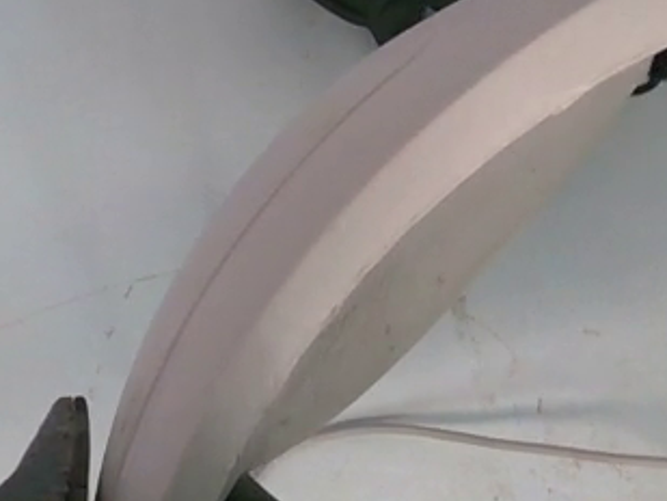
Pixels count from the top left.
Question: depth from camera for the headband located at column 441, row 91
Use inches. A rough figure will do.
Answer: 4

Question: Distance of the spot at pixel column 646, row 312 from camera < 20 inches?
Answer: yes

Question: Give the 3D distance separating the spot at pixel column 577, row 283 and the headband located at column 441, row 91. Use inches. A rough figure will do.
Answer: 13

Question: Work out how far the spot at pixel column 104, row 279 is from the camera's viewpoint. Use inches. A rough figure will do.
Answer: 15

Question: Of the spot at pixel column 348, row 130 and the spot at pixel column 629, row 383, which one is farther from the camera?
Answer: spot at pixel column 629, row 383

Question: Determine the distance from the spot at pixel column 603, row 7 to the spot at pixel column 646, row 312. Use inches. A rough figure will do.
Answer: 13

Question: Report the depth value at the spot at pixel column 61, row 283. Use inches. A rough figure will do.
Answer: 15

